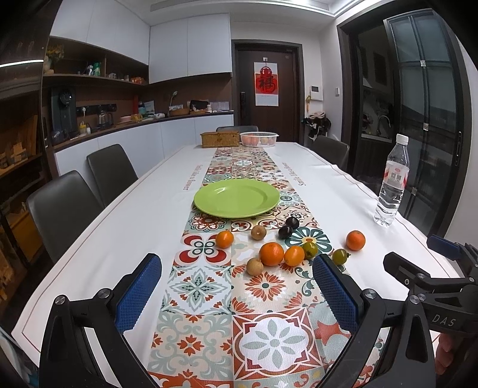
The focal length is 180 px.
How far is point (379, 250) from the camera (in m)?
0.280
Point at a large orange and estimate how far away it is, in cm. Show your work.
Position in the image: (271, 253)
Edge pixels: (271, 242), (271, 266)
Size in pixels = 266 - 242 = 24 px
Real size ≈ 3.8 cm
Distance from the camera = focal length * real size / size in pixels = 180 * 3.8 / 24 = 28.5 cm
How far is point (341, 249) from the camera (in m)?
0.268
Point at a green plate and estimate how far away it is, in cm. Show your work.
Position in the image: (229, 198)
Edge pixels: (194, 198), (279, 198)
Size in pixels = 279 - 194 = 85 px
Real size ≈ 21.6 cm
Distance from the camera = focal length * real size / size in pixels = 180 * 21.6 / 85 = 45.7 cm
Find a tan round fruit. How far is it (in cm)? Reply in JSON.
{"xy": [254, 267], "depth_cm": 25.6}
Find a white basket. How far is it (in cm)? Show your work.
Position in the image: (249, 139)
Edge pixels: (241, 140), (276, 139)
Size in pixels = sqrt((276 - 241)^2 + (140 - 139)^2) = 35 px
Real size ≈ 23.5 cm
Distance from the camera = focal length * real size / size in pixels = 180 * 23.5 / 35 = 120.9 cm
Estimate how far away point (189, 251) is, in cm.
32.0
